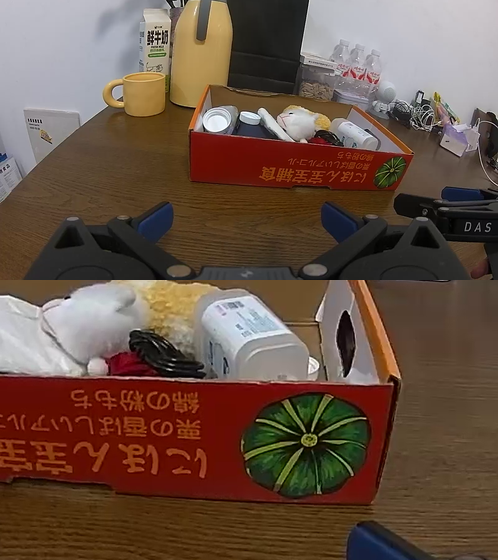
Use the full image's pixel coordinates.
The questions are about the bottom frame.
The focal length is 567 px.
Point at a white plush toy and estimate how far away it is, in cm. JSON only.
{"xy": [88, 310], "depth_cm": 33.9}
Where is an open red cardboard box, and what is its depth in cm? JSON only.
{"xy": [43, 431], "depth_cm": 27.2}
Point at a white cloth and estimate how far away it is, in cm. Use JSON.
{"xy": [12, 341], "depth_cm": 32.6}
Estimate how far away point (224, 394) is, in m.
0.243
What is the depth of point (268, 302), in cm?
45.4
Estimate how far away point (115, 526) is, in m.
0.267
